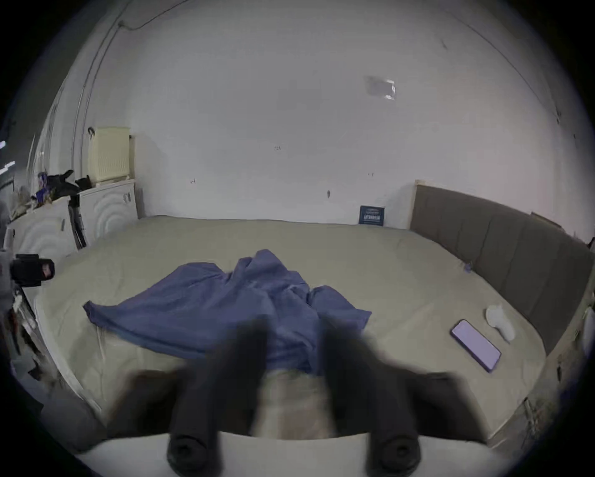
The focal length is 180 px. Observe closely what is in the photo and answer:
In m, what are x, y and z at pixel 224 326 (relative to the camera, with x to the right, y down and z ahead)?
(-0.119, 0.143, 0.250)

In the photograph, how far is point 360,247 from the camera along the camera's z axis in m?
0.740

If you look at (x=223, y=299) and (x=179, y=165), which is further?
(x=179, y=165)

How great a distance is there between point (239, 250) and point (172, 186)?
1003mm

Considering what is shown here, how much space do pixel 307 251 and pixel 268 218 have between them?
570mm

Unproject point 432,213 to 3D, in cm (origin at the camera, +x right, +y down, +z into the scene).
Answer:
(73.7, -13.5, 78.0)

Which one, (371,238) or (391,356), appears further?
(371,238)

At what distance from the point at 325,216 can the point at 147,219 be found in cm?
134.0

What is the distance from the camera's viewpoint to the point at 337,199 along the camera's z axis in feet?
3.646

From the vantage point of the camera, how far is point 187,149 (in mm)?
1041

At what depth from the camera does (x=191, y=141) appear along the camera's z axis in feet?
3.345

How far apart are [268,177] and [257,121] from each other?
1.276ft

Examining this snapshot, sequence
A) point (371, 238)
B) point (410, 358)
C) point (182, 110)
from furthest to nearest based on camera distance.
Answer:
point (182, 110) → point (371, 238) → point (410, 358)

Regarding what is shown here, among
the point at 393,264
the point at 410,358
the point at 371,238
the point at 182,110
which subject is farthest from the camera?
the point at 182,110

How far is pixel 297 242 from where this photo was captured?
77.2 centimetres

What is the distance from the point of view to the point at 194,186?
1.134 meters

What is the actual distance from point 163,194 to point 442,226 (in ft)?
6.285

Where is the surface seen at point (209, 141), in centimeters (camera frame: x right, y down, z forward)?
(-61.2, -67.5, 101.9)

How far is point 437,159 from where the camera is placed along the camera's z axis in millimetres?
938

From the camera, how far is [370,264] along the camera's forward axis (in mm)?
585

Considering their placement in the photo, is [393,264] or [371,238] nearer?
[393,264]

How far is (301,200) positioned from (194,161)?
0.835 m

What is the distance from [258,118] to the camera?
3.144 feet
